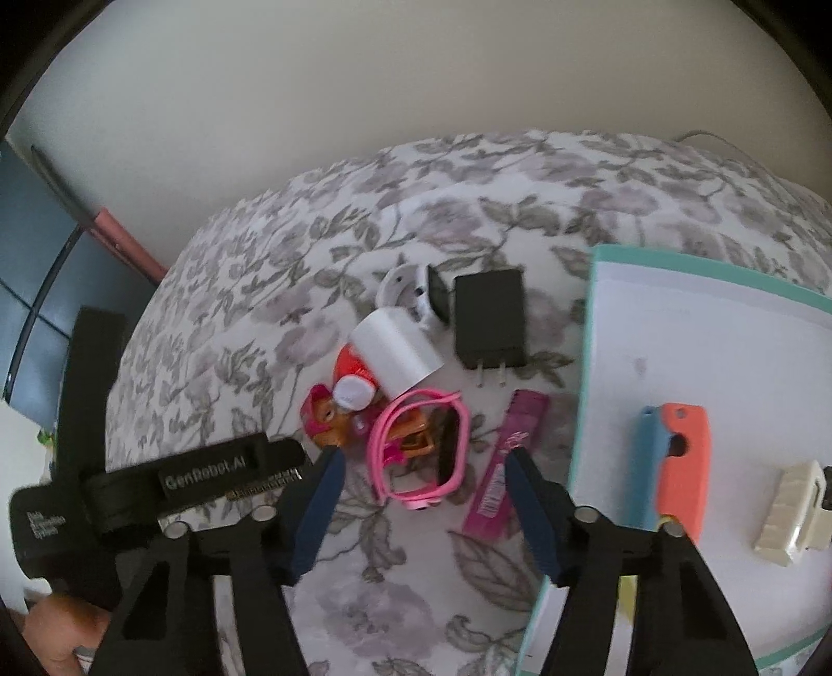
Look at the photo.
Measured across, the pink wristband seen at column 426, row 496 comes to 49 millimetres.
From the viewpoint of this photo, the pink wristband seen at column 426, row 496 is 152 millimetres away.
